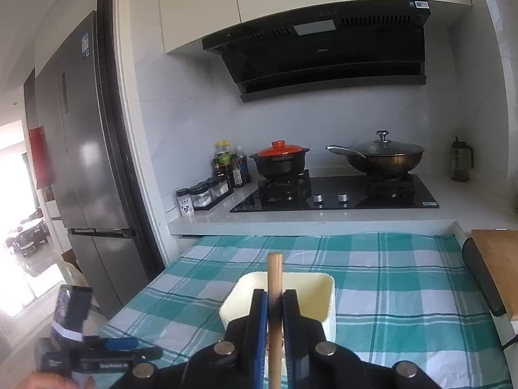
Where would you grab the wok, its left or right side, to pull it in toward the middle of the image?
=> left
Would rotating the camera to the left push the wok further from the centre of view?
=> yes
